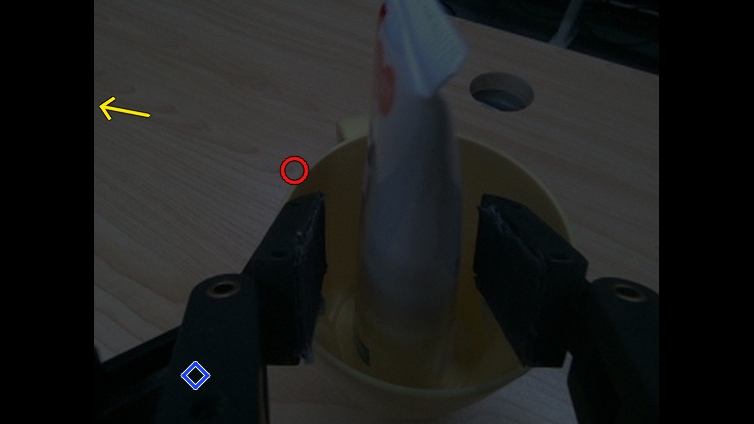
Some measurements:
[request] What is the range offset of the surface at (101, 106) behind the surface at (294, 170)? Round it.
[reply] About 4cm
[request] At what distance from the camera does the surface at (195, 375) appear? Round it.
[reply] About 5cm
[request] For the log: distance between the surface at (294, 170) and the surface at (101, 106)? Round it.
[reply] About 17cm
